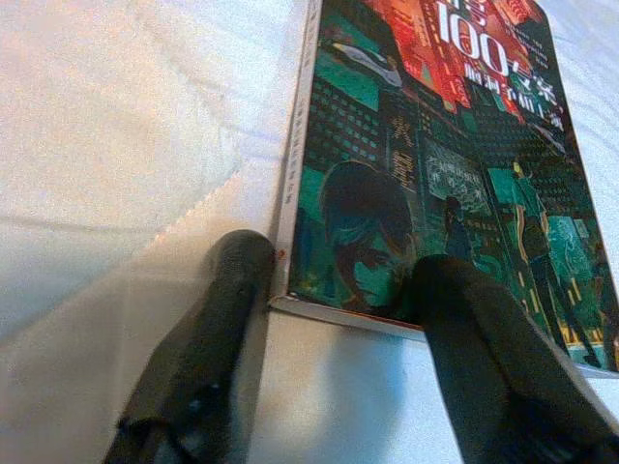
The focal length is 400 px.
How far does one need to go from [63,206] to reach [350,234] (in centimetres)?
6.7

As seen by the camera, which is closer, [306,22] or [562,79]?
[306,22]

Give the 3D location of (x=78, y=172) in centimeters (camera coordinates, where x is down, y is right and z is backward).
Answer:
(-1.4, -5.3, -8.8)

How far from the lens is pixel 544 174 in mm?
162

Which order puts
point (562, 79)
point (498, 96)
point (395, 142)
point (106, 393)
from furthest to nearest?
point (562, 79), point (498, 96), point (395, 142), point (106, 393)

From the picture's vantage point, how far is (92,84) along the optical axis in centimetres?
9.5

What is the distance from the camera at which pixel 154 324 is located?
86mm

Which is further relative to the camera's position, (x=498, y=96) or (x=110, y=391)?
(x=498, y=96)

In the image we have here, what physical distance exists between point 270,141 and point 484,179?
0.254ft

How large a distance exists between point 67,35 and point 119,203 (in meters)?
0.04

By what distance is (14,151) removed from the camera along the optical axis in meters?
0.08

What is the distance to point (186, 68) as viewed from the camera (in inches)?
4.28

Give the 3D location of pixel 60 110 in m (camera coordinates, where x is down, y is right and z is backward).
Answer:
(-0.028, -0.058, -0.090)

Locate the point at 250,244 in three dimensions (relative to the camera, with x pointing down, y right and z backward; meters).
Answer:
(0.003, -0.015, -0.097)

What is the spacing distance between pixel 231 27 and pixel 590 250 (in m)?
0.16

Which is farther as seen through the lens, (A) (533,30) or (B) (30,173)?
(A) (533,30)

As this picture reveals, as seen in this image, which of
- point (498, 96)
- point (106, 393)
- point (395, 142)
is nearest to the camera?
point (106, 393)

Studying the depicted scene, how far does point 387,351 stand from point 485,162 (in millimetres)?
80

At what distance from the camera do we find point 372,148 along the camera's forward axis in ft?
0.40

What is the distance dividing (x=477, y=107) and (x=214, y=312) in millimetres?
136

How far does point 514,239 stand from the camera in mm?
141

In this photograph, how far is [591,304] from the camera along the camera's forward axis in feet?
0.48

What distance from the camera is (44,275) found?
8.0 centimetres
